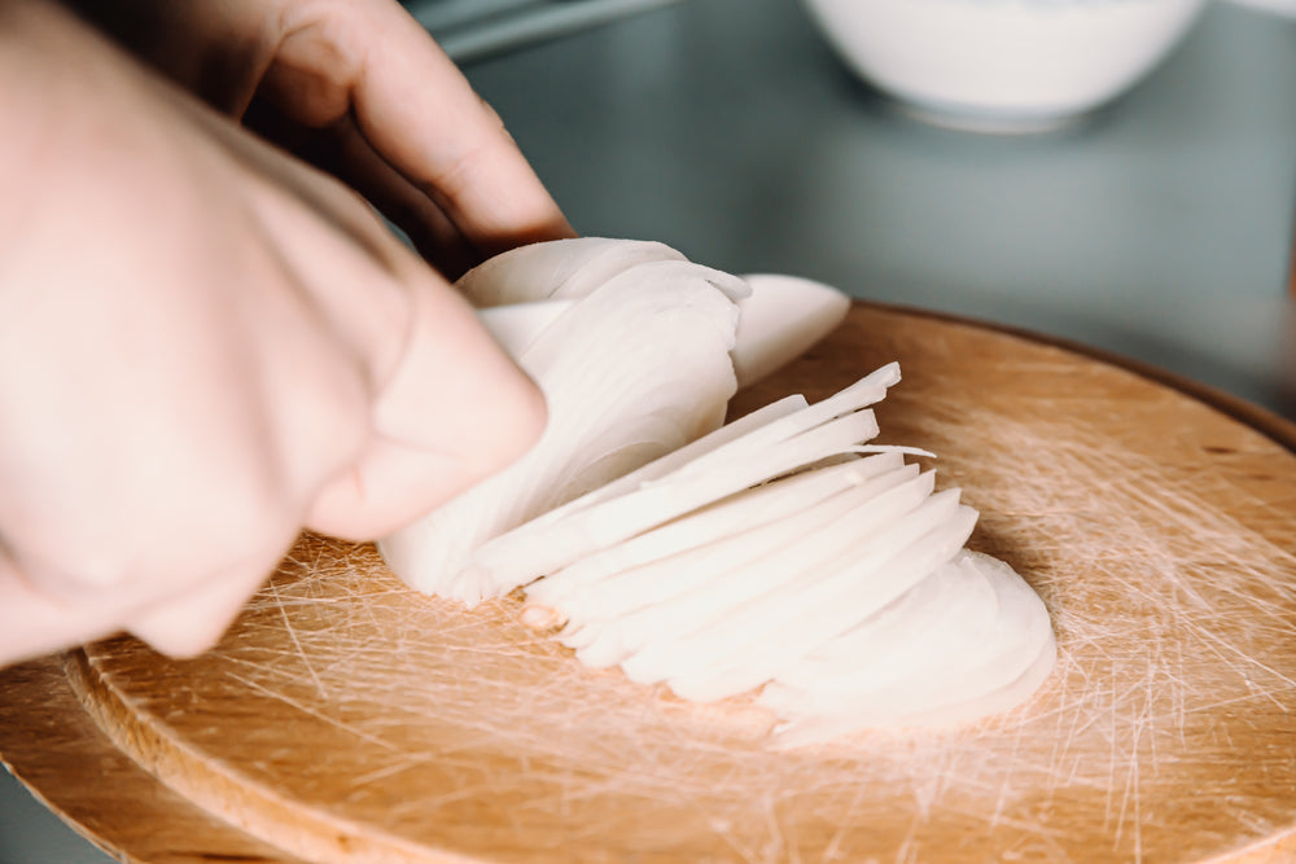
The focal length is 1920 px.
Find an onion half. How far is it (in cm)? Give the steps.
Location: (722, 508)
Opposite edges: (463, 285), (1023, 700)
Size in pixels = √((1023 − 463)² + (700 − 285)²) = 697 px
Physical size ≈ 9.5 cm
Distance = focal length × physical size ÷ size in pixels = 1920 × 9.5 ÷ 697 = 26.2 cm
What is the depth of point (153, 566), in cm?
19.4
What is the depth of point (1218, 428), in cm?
32.9
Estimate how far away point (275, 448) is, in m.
0.196
